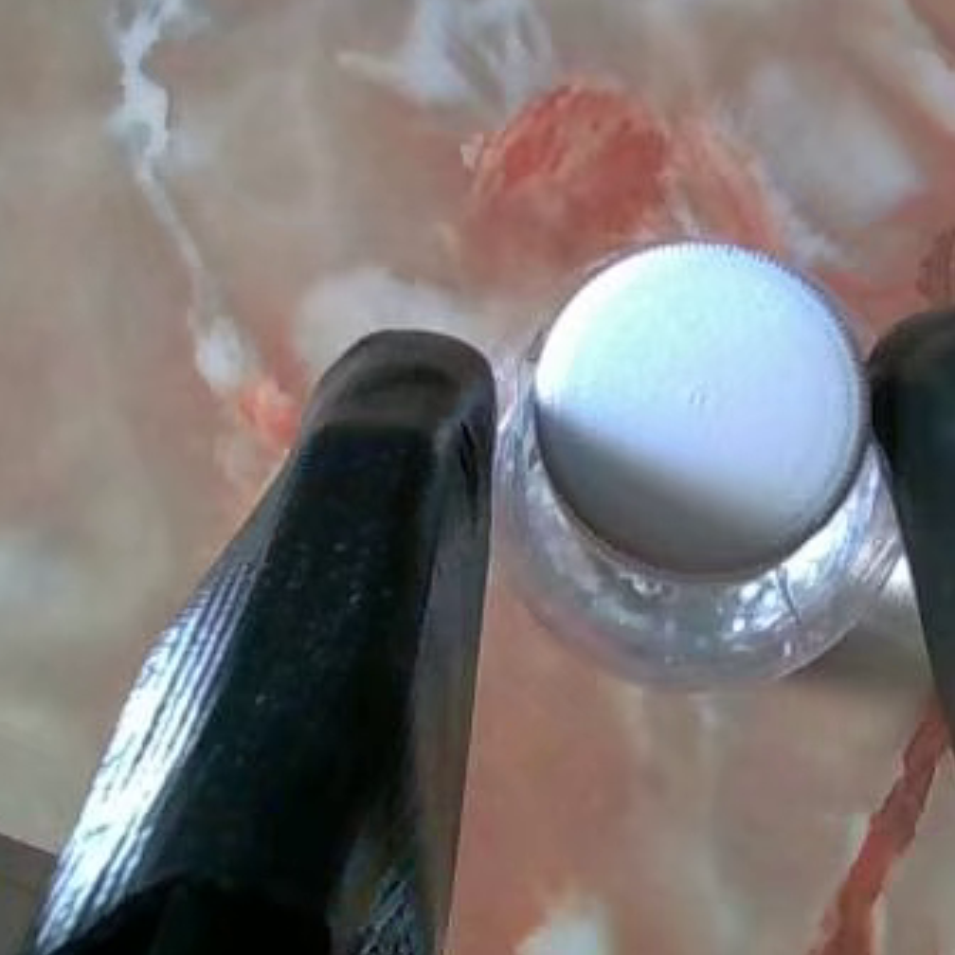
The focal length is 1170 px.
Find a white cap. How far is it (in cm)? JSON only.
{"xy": [700, 396], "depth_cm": 9.6}
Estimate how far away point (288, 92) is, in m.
0.258
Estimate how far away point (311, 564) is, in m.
0.065
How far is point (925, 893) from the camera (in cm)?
21.2
